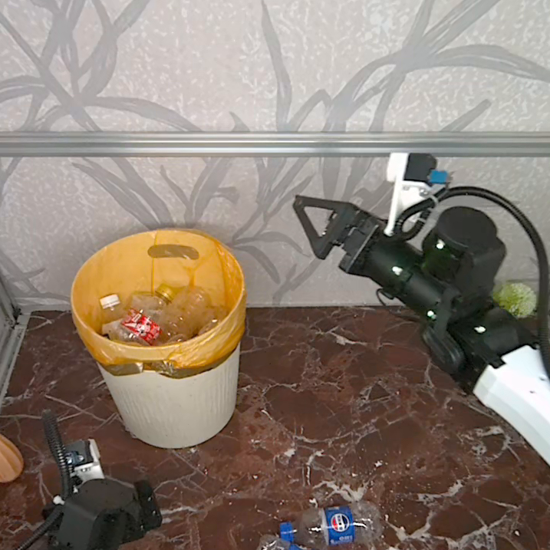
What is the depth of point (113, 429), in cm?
104.1
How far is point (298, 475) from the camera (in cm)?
98.1
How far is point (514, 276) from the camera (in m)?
1.218
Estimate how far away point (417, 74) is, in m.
0.897
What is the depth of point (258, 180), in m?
1.038
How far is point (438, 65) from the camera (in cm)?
88.4
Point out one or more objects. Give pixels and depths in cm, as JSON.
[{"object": "Pepsi bottle blue cap", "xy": [330, 525], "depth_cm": 86.2}, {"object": "white ribbed trash bin", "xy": [172, 411], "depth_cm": 90.5}]
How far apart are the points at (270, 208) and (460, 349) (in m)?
0.623
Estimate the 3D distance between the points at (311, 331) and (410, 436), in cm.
30.5
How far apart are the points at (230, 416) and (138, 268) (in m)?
0.317
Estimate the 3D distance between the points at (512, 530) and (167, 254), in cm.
73.1
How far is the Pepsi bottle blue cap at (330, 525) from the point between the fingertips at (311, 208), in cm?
47.6
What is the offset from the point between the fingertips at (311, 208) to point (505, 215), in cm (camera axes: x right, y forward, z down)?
21.0, -5.1, 2.1
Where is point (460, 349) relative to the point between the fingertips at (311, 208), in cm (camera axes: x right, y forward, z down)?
13.4, -12.1, 17.1
